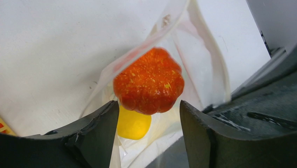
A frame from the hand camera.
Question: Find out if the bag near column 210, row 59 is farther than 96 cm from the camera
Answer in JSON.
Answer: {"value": false}

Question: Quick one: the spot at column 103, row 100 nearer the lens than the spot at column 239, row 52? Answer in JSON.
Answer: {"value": true}

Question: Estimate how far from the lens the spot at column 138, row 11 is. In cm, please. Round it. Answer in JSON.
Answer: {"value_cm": 34}

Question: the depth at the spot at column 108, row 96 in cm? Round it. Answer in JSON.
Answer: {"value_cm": 33}

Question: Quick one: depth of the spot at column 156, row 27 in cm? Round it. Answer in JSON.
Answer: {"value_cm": 35}

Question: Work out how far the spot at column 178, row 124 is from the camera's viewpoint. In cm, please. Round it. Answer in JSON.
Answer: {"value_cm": 38}

